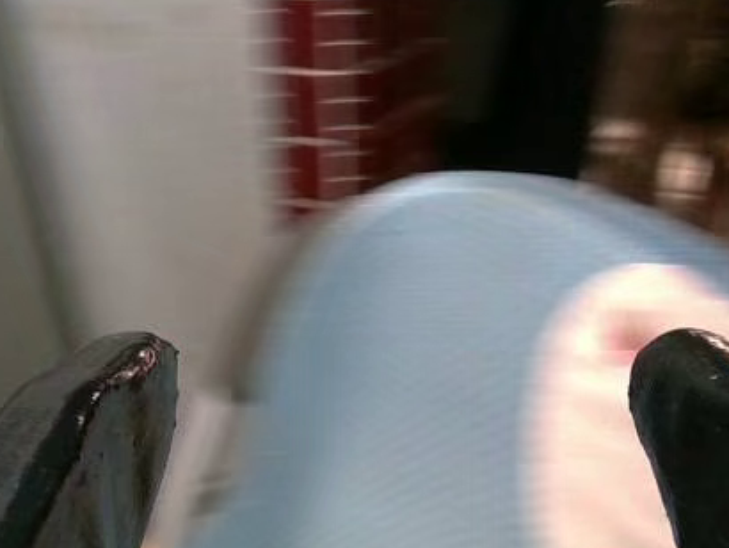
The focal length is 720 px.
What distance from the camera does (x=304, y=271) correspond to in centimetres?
37.7

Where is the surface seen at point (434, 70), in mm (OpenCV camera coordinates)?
(76, -223, 811)

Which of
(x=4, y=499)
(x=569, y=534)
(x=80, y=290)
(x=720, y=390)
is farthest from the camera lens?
(x=80, y=290)

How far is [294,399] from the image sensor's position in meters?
0.37

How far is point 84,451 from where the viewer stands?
6.7cm

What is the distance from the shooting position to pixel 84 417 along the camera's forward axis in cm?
7.0

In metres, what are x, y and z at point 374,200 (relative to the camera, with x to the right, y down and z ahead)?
(0.004, -0.036, 0.361)

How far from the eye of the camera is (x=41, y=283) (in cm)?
82.3

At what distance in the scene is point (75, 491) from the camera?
0.07 m

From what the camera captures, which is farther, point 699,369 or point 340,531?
point 340,531

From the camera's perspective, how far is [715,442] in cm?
8.1

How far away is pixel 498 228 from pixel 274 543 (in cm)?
19.0

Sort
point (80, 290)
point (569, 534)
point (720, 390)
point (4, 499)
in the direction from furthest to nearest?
point (80, 290) → point (569, 534) → point (720, 390) → point (4, 499)

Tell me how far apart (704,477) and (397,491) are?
252 mm

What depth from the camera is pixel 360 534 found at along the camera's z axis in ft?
1.08

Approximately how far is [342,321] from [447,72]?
0.56 meters

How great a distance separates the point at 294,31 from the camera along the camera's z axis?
519 mm

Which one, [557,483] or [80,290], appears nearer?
[557,483]

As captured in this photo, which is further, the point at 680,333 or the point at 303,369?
the point at 303,369

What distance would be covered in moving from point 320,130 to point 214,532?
0.30 metres

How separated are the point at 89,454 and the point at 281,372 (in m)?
0.31

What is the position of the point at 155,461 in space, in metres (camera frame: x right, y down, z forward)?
(-0.027, 0.024, 0.091)

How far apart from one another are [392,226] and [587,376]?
11.6cm
